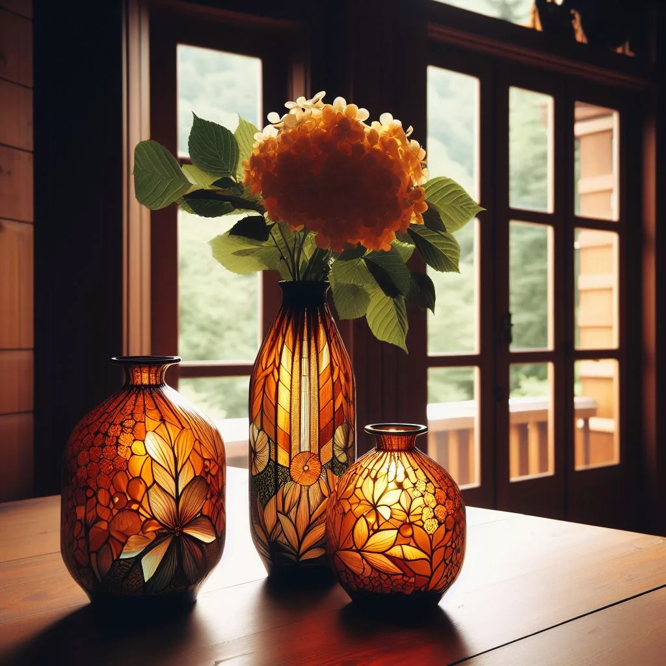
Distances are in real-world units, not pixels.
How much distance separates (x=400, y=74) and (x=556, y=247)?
3.29ft

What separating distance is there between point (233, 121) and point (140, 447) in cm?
162

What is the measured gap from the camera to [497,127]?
2564mm

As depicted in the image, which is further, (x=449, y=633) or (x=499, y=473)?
(x=499, y=473)

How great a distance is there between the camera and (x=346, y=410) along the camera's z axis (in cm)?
70

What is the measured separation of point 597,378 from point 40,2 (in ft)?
7.70

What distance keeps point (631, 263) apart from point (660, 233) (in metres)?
0.17

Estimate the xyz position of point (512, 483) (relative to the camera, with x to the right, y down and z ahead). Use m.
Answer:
(0.65, 0.54, 2.61)

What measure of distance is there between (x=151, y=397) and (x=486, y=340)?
206 centimetres

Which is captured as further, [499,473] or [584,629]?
[499,473]

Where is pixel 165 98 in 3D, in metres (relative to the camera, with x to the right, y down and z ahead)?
(-0.44, -0.61, 1.90)

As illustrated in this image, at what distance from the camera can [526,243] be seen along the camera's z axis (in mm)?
2688

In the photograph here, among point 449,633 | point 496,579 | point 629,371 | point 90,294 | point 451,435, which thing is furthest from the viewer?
point 629,371

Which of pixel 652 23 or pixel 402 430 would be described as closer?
pixel 402 430

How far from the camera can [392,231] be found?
633 millimetres

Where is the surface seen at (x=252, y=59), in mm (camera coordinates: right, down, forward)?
(-226, -771, 2043)

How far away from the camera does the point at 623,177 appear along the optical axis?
9.81ft

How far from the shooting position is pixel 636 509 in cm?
302

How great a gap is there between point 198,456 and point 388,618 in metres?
0.21

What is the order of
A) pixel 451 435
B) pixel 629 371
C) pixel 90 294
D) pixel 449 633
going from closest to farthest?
pixel 449 633 → pixel 90 294 → pixel 451 435 → pixel 629 371

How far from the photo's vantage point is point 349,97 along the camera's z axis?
204 cm

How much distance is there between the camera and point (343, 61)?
2.03 m

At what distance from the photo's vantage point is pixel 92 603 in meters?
0.63
